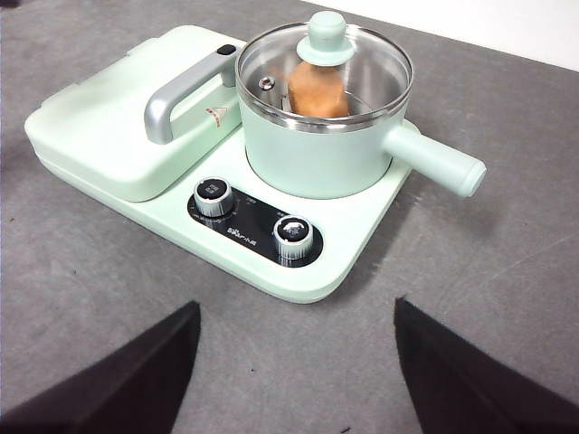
In this photo, the way the curved grey handle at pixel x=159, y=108 must go, left or right, to reach the mint-green knob is right.
As viewed by the camera, the lid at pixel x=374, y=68 sits, relative to the gripper fingers, on the right.
